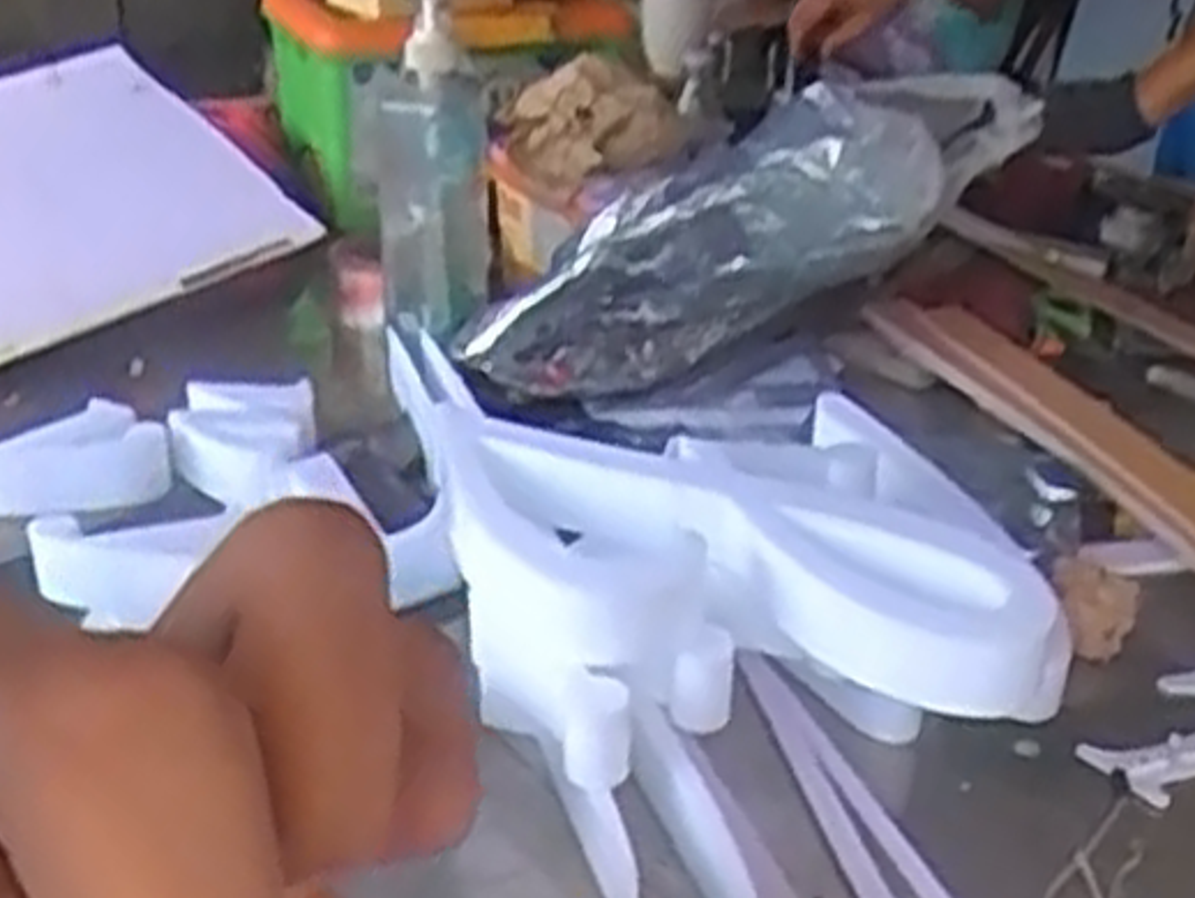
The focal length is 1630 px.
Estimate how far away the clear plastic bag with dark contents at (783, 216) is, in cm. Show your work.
Edges: (494, 385), (1009, 80)
Actual span ≈ 41.6 cm
Span in pixels = sqrt((1009 - 494)^2 + (385 - 80)^2) = 599 px
Depth = focal length * actual span / span in pixels = 1630 * 41.6 / 599 = 113.2 cm
